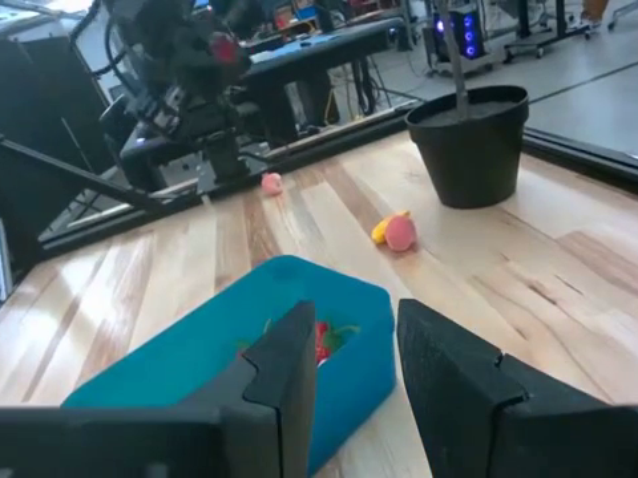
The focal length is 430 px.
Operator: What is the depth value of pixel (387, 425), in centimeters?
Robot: About 26.2 cm.
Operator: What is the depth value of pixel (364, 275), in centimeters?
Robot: About 40.8 cm.
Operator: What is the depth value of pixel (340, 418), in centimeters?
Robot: About 24.6 cm.
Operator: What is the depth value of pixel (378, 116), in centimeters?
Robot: About 82.4 cm.
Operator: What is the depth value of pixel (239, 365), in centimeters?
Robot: About 7.0 cm.
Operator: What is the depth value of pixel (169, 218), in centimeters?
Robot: About 71.6 cm.
